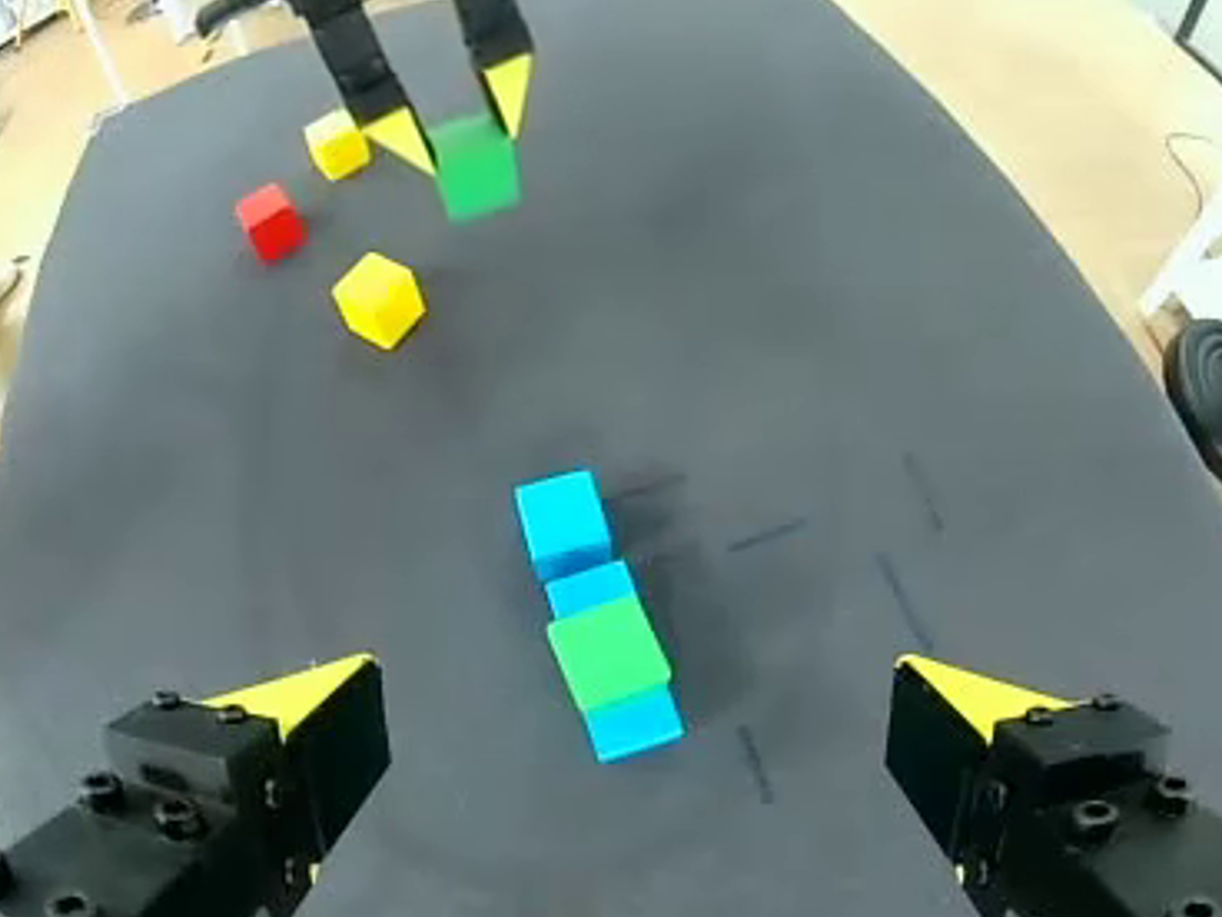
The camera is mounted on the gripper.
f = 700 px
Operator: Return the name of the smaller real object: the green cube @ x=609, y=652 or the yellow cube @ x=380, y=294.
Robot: green cube
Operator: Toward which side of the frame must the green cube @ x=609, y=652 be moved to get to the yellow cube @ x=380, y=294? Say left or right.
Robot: left
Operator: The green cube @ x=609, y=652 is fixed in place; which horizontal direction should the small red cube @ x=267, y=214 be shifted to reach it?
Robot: right
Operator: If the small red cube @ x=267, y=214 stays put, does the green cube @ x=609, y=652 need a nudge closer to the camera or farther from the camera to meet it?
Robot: farther
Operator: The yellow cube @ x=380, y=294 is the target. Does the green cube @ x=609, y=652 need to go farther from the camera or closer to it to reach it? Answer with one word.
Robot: farther
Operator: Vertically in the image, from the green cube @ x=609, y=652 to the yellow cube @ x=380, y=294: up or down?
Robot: up
